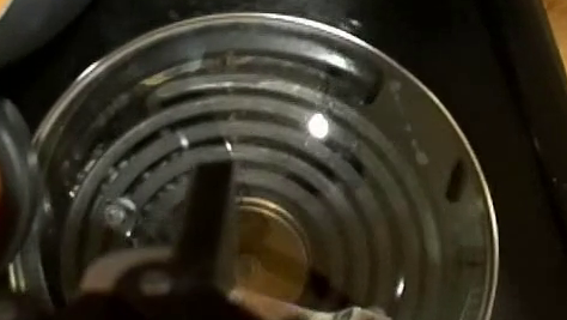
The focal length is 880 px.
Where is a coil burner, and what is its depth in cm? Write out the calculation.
Pixel: (257, 90)
Edges: (41, 127), (495, 239)
Size in the image = sqrt((495 - 41)**2 + (239 - 127)**2) = 468 px
Real size ~ 22.6 cm
Distance = focal length * real size / size in the image = 880 * 22.6 / 468 = 42.5 cm
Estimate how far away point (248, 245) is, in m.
0.430
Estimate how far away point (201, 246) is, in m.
0.127
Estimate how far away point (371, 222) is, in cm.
42.5
